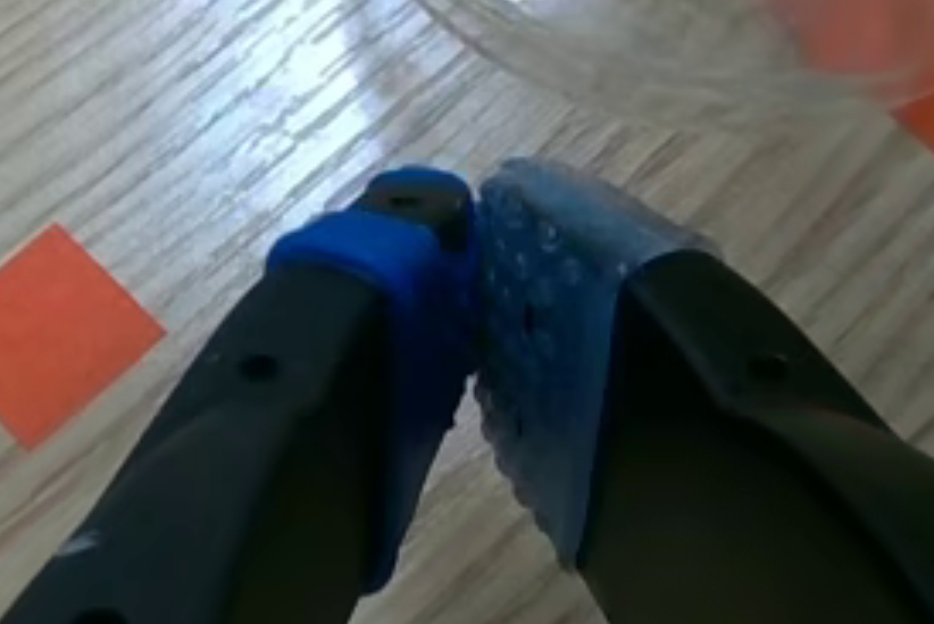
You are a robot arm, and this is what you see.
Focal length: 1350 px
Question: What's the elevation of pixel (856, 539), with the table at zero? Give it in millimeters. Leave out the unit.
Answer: 68

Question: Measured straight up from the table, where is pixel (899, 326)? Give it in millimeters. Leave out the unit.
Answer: 0

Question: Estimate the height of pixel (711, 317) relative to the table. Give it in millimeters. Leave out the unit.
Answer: 52

